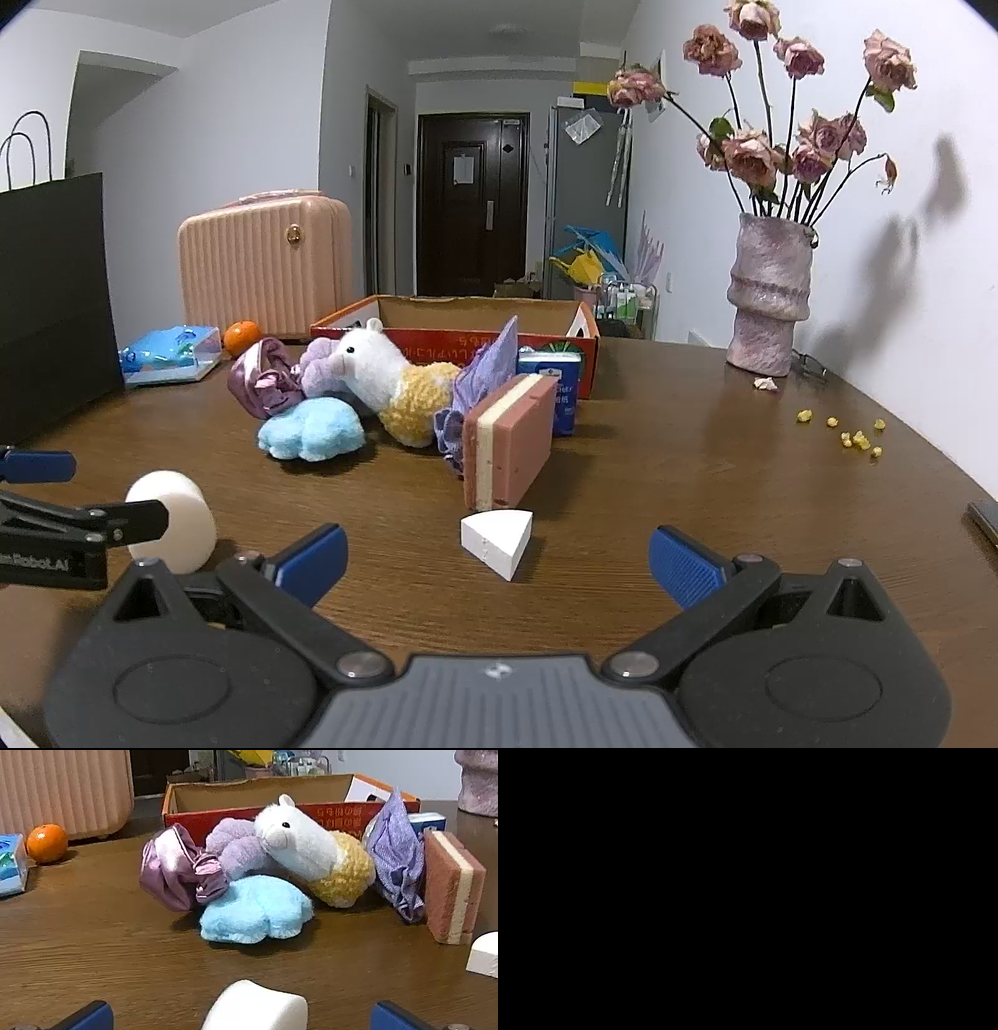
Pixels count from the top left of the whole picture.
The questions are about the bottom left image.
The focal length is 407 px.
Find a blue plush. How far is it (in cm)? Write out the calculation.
Position in the image: (253, 917)
Opposite edges: (200, 917), (310, 900)
Apparent span = √((310 - 200)² + (917 - 900)²) = 111 px
Real span ≈ 9.3 cm
Depth = focal length · real span / apparent span = 407 · 9.3 / 111 = 34.1 cm
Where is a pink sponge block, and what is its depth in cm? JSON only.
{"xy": [454, 887], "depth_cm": 28.7}
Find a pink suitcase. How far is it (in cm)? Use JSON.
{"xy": [40, 765], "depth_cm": 54.7}
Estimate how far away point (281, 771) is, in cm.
224.5
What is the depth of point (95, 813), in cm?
60.0
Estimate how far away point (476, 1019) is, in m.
0.23
